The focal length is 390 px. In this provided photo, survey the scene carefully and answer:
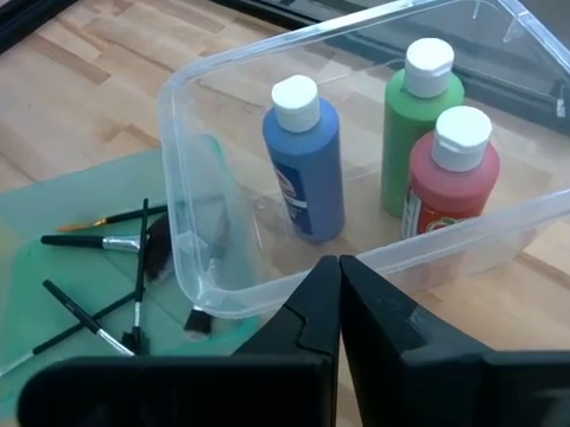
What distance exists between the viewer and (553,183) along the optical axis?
343mm

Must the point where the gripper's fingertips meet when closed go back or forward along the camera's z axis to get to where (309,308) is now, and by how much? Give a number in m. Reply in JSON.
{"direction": "back", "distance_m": 0.035}

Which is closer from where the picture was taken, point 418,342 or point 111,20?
point 418,342

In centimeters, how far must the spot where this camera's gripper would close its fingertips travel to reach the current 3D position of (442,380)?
6.2

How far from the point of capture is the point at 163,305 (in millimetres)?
354

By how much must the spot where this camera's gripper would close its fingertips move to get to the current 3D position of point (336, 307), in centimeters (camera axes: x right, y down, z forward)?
(-0.7, 0.0, -3.4)

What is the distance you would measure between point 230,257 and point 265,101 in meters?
0.145

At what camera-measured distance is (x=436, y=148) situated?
0.205 meters

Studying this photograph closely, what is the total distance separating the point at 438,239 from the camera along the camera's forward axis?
0.630 feet

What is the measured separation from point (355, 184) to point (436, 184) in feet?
0.559

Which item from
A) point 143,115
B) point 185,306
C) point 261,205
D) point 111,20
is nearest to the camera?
point 185,306

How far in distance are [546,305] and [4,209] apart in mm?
493

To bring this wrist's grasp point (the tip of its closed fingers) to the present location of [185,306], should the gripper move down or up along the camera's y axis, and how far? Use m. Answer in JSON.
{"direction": "down", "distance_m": 0.065}

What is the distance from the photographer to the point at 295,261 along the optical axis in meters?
0.353

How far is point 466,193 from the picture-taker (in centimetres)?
20.9

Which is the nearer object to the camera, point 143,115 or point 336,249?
point 336,249

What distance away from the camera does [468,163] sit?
0.201m

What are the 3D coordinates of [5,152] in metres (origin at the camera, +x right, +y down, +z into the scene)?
(-0.344, -0.076, 0.495)

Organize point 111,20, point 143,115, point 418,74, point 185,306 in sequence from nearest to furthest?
1. point 418,74
2. point 185,306
3. point 143,115
4. point 111,20

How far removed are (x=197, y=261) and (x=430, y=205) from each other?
137 mm

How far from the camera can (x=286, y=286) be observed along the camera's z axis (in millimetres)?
192

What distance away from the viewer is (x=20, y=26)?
1.999ft

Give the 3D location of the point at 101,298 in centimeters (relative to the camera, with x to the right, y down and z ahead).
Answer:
(-16.9, 7.9, 36.9)

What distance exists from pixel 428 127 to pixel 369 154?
0.504ft

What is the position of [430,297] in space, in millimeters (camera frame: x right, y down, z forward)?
(122, 70, 317)

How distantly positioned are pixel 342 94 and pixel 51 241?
0.326 m

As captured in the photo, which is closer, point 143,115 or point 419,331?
point 419,331
